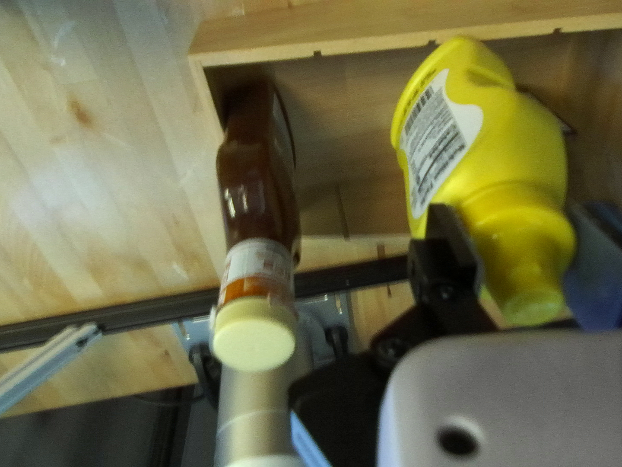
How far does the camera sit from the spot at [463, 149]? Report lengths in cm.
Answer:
Approx. 15.8 cm
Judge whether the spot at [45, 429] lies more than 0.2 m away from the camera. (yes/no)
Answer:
Yes
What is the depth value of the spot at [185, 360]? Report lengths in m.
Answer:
Approx. 0.534 m
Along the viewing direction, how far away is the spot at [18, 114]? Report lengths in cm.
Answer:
Approx. 33.9 cm
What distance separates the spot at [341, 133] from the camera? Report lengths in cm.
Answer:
Approx. 35.9 cm
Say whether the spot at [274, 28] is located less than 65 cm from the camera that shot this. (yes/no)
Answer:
Yes
